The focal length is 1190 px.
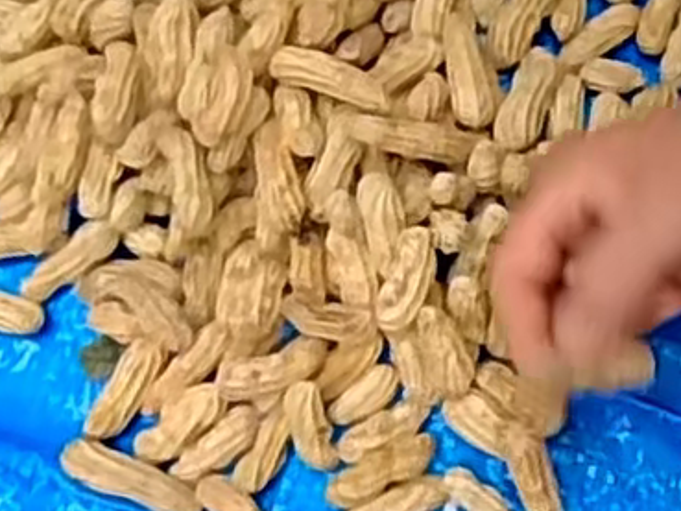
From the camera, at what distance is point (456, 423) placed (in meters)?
0.44

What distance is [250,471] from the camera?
0.45m

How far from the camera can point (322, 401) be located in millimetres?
446

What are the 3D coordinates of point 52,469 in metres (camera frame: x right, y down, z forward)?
(-0.106, 0.079, 0.459)

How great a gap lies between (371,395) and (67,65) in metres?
0.17

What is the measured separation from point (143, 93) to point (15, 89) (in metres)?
0.05

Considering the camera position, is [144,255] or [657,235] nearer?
[657,235]

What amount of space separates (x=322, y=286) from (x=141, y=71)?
110mm

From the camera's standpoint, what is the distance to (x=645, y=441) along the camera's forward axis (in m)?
0.44

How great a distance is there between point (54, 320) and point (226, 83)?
0.12m

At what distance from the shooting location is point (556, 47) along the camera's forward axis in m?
0.48

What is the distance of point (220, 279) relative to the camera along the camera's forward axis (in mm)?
463

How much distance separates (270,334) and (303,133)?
0.08 metres

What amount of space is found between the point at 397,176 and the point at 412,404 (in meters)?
0.09

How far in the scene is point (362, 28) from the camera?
47.9cm

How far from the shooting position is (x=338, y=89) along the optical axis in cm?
45.2

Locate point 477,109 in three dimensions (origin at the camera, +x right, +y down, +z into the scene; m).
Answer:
(0.053, -0.057, 0.460)

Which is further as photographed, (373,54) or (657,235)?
(373,54)

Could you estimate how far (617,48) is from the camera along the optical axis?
18.61 inches

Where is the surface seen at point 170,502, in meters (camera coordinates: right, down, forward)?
(-0.060, 0.088, 0.444)

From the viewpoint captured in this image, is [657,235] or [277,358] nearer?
[657,235]
